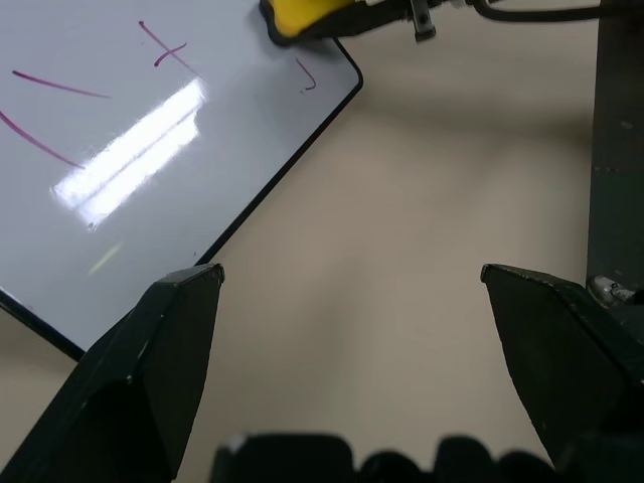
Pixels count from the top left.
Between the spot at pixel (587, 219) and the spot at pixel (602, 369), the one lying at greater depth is the spot at pixel (587, 219).
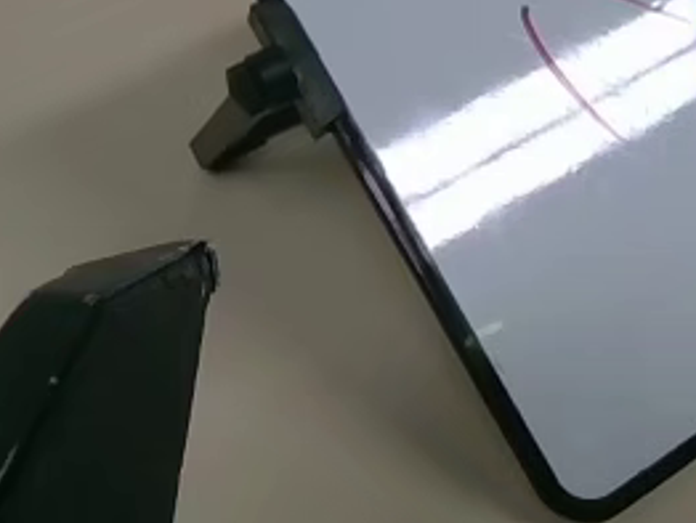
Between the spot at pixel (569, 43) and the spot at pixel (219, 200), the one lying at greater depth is the spot at pixel (219, 200).
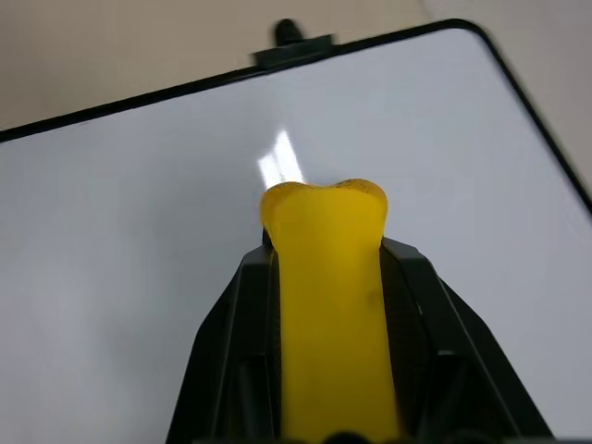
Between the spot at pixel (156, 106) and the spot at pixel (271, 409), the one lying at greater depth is the spot at pixel (156, 106).
